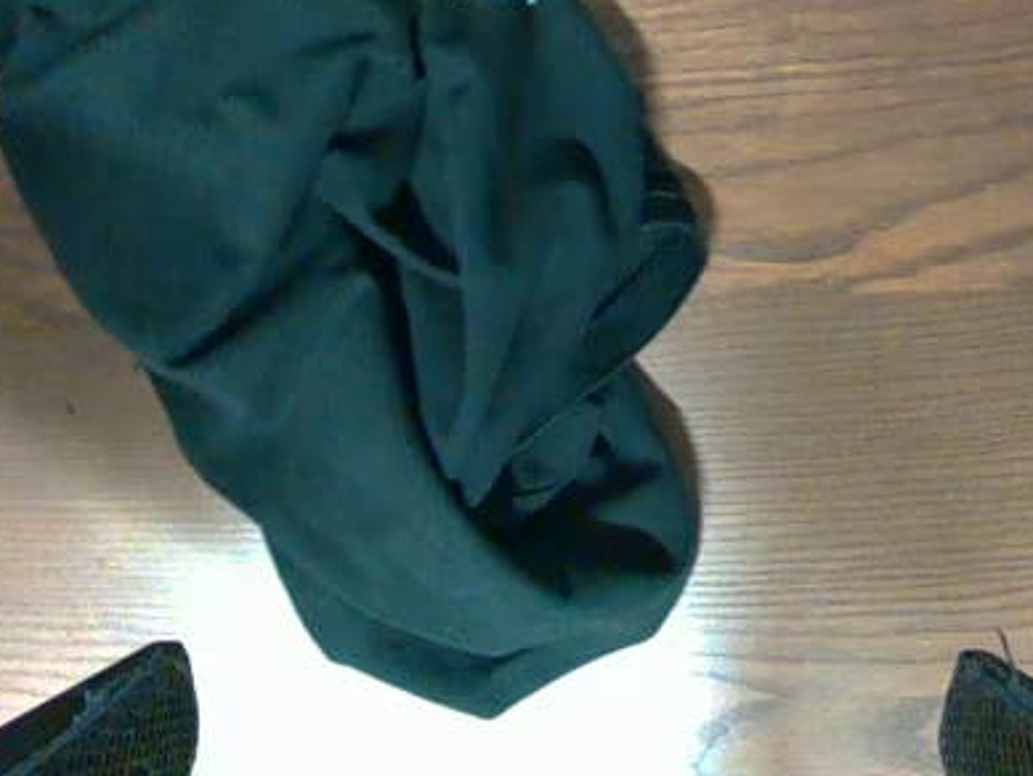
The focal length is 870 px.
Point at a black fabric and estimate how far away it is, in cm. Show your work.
Location: (359, 208)
Edges: (148, 373), (607, 51)
Size in pixels = √((607 - 148)² + (373 - 51)²) = 561 px
Actual size ≈ 20.6 cm
Depth = focal length × actual size / size in pixels = 870 × 20.6 / 561 = 31.9 cm
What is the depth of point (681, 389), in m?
0.36
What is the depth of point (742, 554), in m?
0.37
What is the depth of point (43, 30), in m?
0.30
